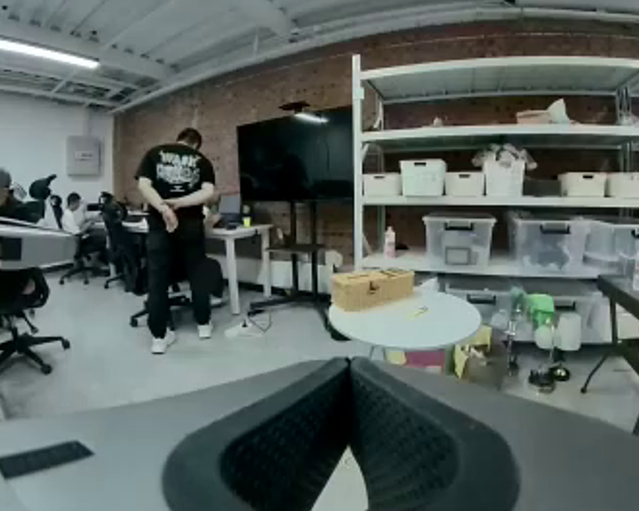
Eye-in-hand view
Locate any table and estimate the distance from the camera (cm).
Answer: (407, 320), 86 cm
